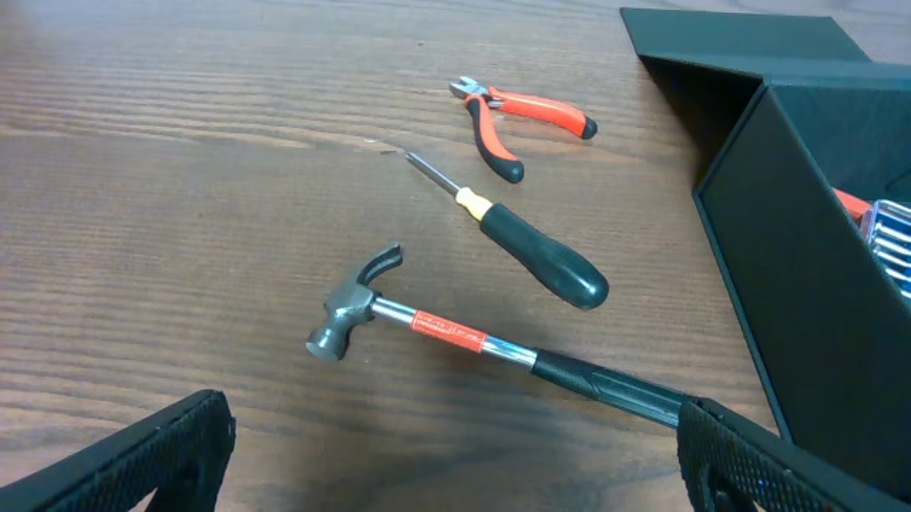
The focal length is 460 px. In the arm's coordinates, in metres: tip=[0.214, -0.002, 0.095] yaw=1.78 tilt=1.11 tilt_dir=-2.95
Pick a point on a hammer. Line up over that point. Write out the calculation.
Hammer: pixel (356, 303)
Where the gripper would land: (447, 507)
Offset right in the image ~ -0.044 m
Offset up in the image ~ 0.083 m
Image right, in the arm's axes = (cos(yaw), sin(yaw)) = (cos(1.78), sin(1.78)) = (-0.208, 0.978)
Image up, in the arm's axes = (-sin(yaw), cos(yaw)) = (-0.978, -0.208)
Move = offset right * image right + offset up * image up = -0.044 * (-0.208, 0.978) + 0.083 * (-0.978, -0.208) = (-0.072, -0.060) m
New position = tip + move = (0.214, -0.002) + (-0.072, -0.060) = (0.142, -0.062) m
Distance to move = sqrt((-0.072)**2 + (-0.060)**2) = 0.094 m
Lined up to begin with (within 0.02 m)? 0.094 >= 0.02, so no
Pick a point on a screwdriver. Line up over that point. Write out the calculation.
Screwdriver: pixel (555, 263)
Where the gripper would land: (447, 507)
Offset right in the image ~ 0.052 m
Offset up in the image ~ 0.106 m
Image right, in the arm's axes = (cos(yaw), sin(yaw)) = (cos(1.78), sin(1.78)) = (-0.208, 0.978)
Image up, in the arm's axes = (-sin(yaw), cos(yaw)) = (-0.978, -0.208)
Move = offset right * image right + offset up * image up = 0.052 * (-0.208, 0.978) + 0.106 * (-0.978, -0.208) = (-0.114, 0.029) m
New position = tip + move = (0.214, -0.002) + (-0.114, 0.029) = (0.100, 0.027) m
Distance to move = sqrt((-0.114)**2 + 0.029**2) = 0.118 m
Lined up to begin with (within 0.02 m)? 0.118 >= 0.02, so no
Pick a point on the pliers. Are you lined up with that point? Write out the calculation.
Pliers: pixel (486, 98)
Where the gripper would land: (447, 507)
Offset right in the image ~ 0.022 m
Offset up in the image ~ 0.253 m
Image right, in the arm's axes = (cos(yaw), sin(yaw)) = (cos(1.78), sin(1.78)) = (-0.208, 0.978)
Image up, in the arm's axes = (-sin(yaw), cos(yaw)) = (-0.978, -0.208)
Move = offset right * image right + offset up * image up = 0.022 * (-0.208, 0.978) + 0.253 * (-0.978, -0.208) = (-0.252, -0.031) m
New position = tip + move = (0.214, -0.002) + (-0.252, -0.031) = (-0.038, -0.033) m
Distance to move = sqrt((-0.252)**2 + (-0.031)**2) = 0.254 m
Lined up (within 0.02 m)? 0.254 >= 0.02, so no
